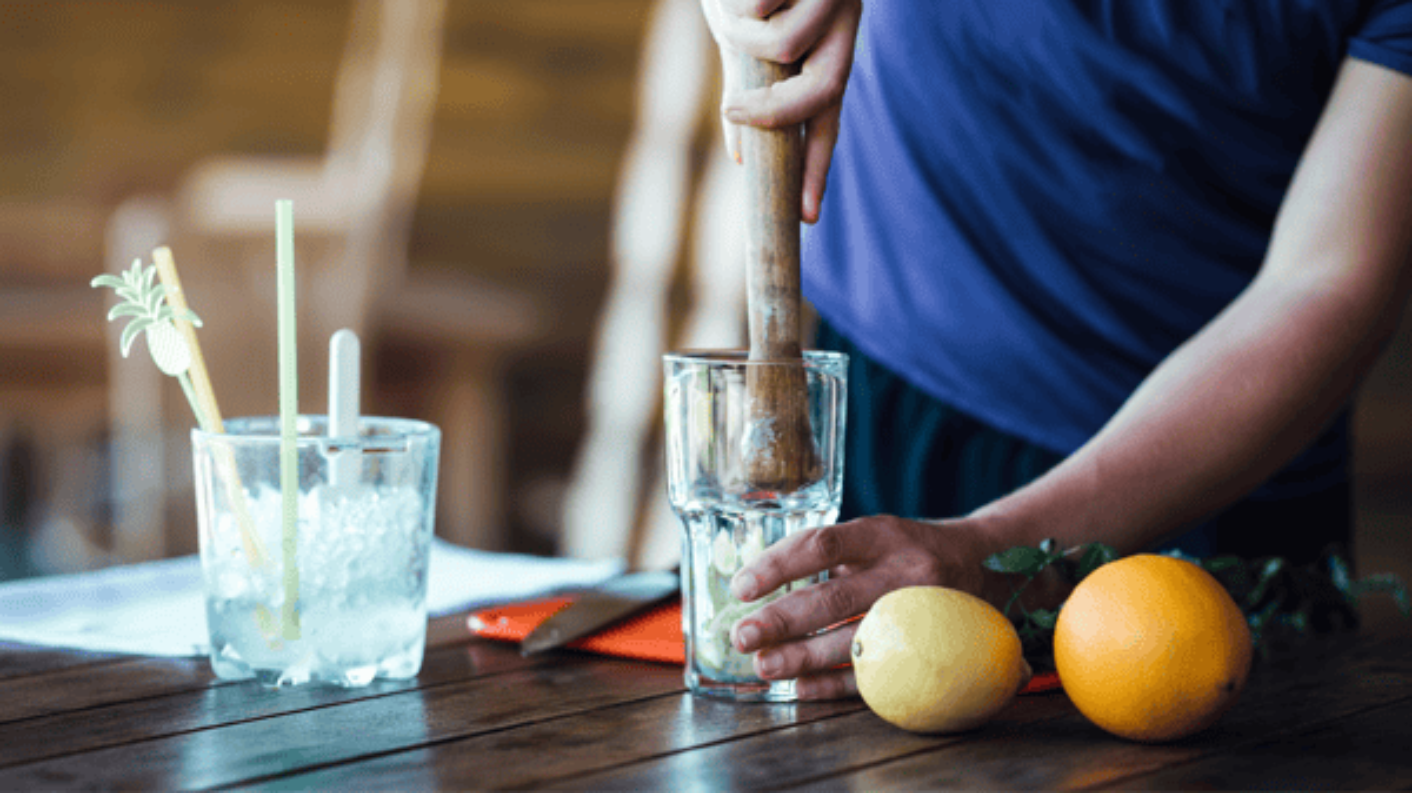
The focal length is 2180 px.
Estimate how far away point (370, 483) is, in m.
0.967
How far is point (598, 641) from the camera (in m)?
1.045
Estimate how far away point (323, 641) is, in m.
0.959
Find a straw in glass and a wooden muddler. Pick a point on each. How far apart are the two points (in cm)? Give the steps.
Straw in glass: pixel (285, 410), depth ≈ 95.4 cm
Wooden muddler: pixel (775, 302), depth ≈ 94.6 cm
Offset across the image ≈ 21.9 cm
Depth offset = 95.4 - 94.6 = 0.8 cm
Straight-line distance = sqrt(offset across the image^2 + depth offset^2) = sqrt(21.9^2 + 0.8^2) = 21.9 cm
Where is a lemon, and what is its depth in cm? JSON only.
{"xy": [937, 660], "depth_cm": 87.2}
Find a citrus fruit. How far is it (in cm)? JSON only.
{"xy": [1151, 648], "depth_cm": 86.8}
